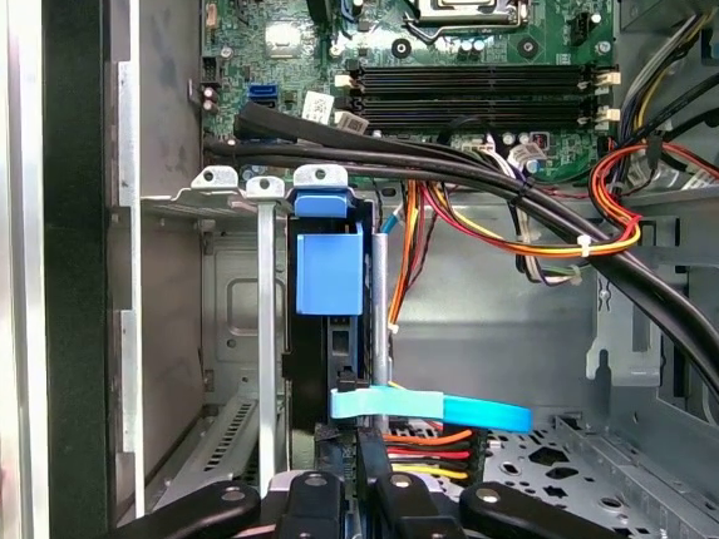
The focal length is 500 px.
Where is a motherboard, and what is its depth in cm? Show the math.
Position in the image: (415, 41)
Opposite edges: (203, 63), (611, 63)
Apparent size = 611 - 203 = 408 px
Physical size: about 24.3 cm
Distance = focal length * physical size / apparent size = 500 * 24.3 / 408 = 29.8 cm
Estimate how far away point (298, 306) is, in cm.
15.6
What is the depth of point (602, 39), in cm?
29.2
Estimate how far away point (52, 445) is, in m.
0.147
